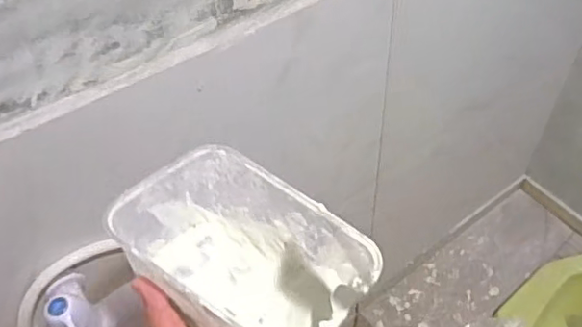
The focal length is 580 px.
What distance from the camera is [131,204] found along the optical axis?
432 mm

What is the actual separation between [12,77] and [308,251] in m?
0.283

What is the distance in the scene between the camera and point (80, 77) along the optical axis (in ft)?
1.801

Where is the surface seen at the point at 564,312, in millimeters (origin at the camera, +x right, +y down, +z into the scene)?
(688, 376, 1394)

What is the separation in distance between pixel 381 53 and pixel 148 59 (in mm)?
322

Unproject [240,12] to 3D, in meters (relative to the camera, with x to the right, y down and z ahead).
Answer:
(-0.049, -0.156, 0.599)

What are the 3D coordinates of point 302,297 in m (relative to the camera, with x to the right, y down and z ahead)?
(0.011, 0.101, 0.454)

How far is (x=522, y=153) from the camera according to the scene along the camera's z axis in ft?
4.605

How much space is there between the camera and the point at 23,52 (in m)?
0.502

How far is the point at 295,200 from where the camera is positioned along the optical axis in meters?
0.455

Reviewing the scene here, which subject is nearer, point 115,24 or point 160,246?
point 160,246

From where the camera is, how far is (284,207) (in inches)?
18.17

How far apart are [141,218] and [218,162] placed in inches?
2.83

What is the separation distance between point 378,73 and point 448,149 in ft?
2.150

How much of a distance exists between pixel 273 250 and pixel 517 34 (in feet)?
2.896

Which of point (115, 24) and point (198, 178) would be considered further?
point (115, 24)

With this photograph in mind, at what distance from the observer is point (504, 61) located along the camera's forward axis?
3.956 feet

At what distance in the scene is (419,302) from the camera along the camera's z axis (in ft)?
4.692

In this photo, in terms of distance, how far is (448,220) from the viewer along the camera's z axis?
4.837 feet

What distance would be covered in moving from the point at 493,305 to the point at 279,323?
1123mm
